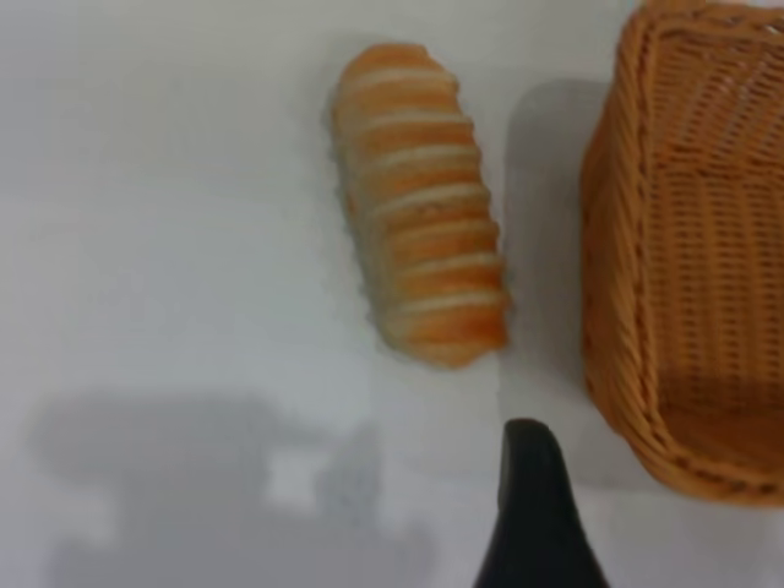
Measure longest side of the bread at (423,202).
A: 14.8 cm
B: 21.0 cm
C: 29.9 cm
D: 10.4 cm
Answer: A
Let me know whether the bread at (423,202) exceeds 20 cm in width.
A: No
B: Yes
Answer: A
